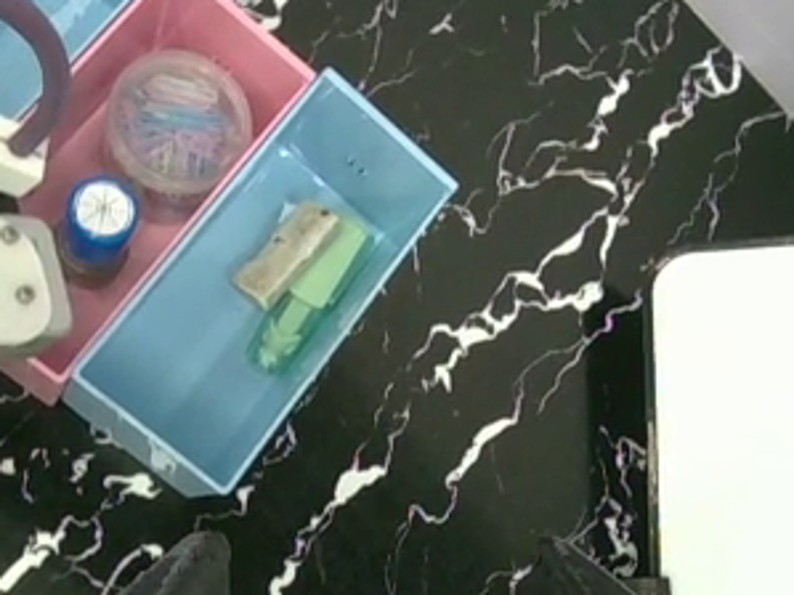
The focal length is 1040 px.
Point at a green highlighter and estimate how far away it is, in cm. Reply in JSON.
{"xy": [325, 282], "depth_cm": 48.0}
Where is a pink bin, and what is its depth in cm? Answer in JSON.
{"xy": [181, 11], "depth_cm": 43.5}
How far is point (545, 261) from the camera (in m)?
0.542
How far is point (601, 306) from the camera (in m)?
0.549
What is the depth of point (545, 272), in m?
0.541
